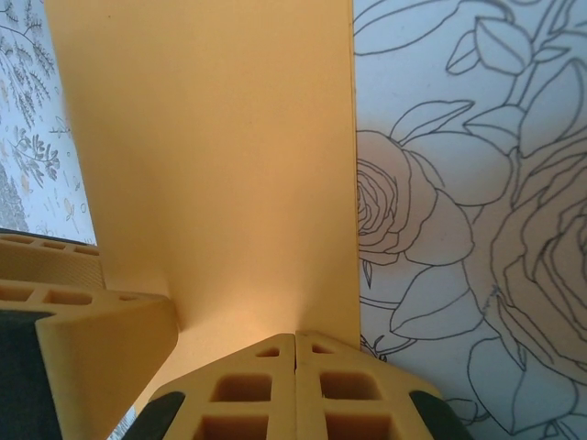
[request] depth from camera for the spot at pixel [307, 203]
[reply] 78 mm.
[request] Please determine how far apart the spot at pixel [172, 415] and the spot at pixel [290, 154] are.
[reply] 53 mm.
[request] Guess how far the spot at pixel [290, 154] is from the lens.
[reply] 77 mm.
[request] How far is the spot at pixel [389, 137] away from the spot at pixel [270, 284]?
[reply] 48 mm.
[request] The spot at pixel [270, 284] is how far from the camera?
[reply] 92 mm.
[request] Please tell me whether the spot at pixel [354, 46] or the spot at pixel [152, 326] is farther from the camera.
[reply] The spot at pixel [152, 326].
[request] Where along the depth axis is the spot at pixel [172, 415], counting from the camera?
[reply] 57 mm.
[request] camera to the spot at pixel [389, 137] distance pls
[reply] 63 mm.
